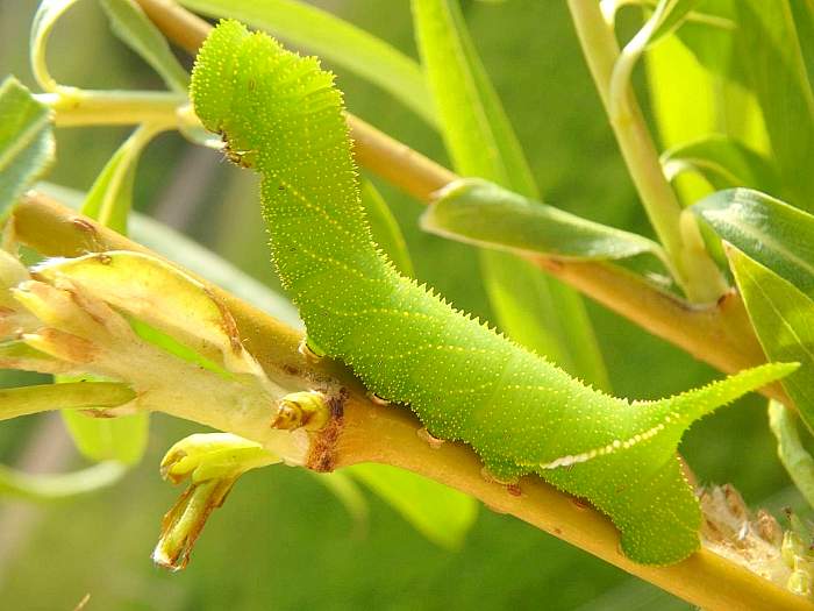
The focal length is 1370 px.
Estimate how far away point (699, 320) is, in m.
0.119
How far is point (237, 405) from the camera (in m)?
0.088
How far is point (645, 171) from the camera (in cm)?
11.9
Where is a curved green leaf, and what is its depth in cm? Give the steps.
Position in the image: (526, 225)
Endpoints: (430, 204), (663, 253)
Size in the image = sqrt((663 - 430)**2 + (253 - 204)**2) = 238 px
Actual size ~ 2.1 cm
Depth = focal length * actual size / size in the image = 1370 * 2.1 / 238 = 12.1 cm
